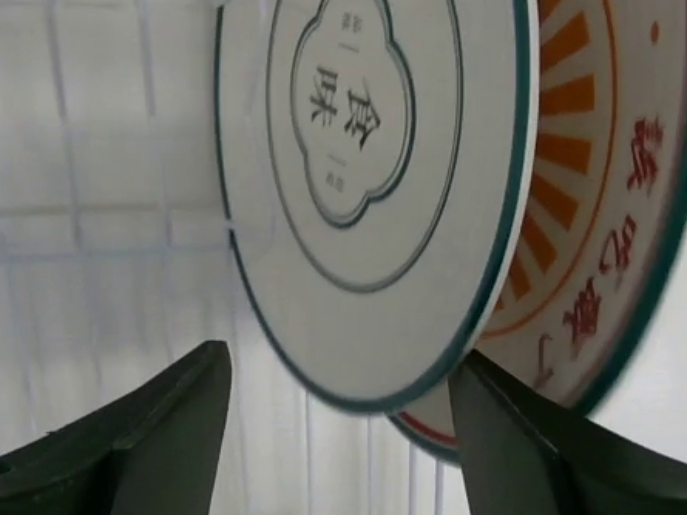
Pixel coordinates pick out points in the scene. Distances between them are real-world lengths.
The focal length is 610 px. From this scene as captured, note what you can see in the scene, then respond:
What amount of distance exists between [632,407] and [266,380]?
21.0cm

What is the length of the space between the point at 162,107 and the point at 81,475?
22.0 centimetres

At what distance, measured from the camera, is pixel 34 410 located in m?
0.28

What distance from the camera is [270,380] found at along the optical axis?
0.991 feet

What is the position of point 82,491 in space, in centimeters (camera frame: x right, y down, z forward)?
(-2.9, 2.6, 6.8)

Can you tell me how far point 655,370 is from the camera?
1.119 ft

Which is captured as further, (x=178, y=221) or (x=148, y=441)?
(x=178, y=221)

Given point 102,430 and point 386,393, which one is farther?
point 386,393

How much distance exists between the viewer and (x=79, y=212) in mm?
269

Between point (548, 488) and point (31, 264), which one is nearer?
point (548, 488)

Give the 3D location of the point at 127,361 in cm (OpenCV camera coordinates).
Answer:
(-10.3, 5.0, 28.7)

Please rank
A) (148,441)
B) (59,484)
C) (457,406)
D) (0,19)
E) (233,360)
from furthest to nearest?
1. (233,360)
2. (0,19)
3. (457,406)
4. (148,441)
5. (59,484)

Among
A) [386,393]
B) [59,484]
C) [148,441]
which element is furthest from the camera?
[386,393]

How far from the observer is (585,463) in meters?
0.08

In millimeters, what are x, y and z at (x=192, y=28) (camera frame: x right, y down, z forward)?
(-64, -98, 260)

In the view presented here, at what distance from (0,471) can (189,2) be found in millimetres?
229

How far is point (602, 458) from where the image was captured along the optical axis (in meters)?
0.08

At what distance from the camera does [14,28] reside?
0.25 metres

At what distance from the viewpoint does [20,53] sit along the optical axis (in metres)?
0.25

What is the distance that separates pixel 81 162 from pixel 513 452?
0.760 feet

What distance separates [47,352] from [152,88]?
13.0 centimetres

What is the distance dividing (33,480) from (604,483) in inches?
2.53

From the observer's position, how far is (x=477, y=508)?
11.9 centimetres
